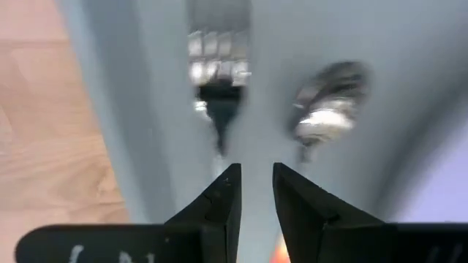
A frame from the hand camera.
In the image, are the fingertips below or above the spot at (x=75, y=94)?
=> The fingertips appear below the spot at (x=75, y=94) in the image.
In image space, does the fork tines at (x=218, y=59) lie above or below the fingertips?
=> The fork tines at (x=218, y=59) appears above the fingertips in the 2D image.
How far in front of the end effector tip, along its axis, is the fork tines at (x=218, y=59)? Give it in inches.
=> Estimated 1.1 inches.
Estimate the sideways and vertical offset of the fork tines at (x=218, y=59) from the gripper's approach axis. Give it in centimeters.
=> Shift 1.9 centimeters left and 5.0 centimeters up.
